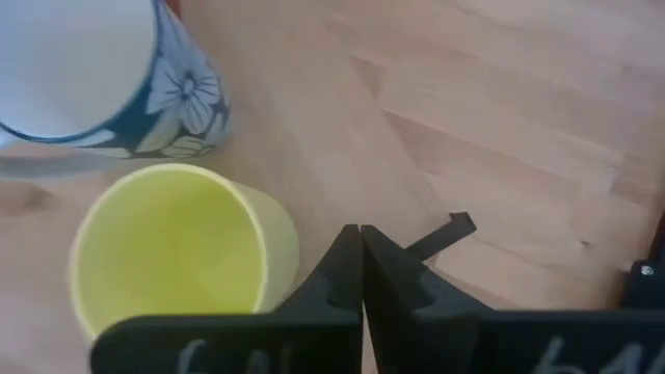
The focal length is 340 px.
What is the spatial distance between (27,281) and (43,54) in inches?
15.24

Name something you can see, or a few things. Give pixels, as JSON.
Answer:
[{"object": "yellow-green mug", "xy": [170, 249]}]

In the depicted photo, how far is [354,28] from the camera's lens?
1.283ft

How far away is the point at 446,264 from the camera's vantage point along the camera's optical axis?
13.88 inches

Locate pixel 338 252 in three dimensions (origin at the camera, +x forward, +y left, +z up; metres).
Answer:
(0.083, -0.001, -0.016)

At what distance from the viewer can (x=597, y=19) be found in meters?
0.367

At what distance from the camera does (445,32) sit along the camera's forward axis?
379 millimetres

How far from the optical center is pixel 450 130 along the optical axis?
14.46 inches

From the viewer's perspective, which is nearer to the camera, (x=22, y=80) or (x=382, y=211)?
(x=22, y=80)

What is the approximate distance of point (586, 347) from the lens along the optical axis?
0.119 ft

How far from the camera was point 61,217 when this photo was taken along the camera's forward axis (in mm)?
402

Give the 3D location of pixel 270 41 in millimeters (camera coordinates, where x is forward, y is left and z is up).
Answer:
(245, 45, 107)

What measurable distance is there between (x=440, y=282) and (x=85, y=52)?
16.5 cm

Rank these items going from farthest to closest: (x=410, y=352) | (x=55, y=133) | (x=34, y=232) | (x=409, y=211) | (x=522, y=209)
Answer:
(x=34, y=232), (x=522, y=209), (x=409, y=211), (x=55, y=133), (x=410, y=352)

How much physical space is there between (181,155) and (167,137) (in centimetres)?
4.3

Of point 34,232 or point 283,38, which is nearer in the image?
point 283,38

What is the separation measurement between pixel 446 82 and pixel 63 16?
1.103 ft

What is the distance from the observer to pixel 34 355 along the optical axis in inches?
15.18
